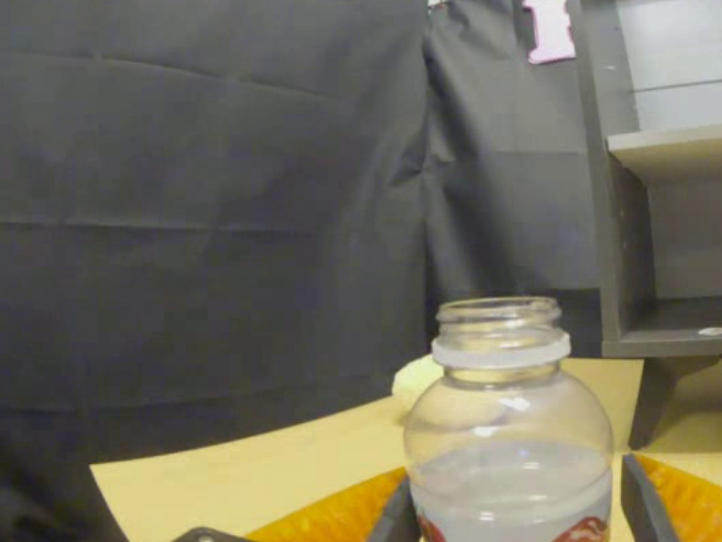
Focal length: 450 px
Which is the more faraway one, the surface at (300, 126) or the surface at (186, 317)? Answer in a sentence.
The more distant is the surface at (300, 126).
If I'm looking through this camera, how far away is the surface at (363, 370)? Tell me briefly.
105.0 cm.
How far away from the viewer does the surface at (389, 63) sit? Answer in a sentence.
Its depth is about 117.6 cm.
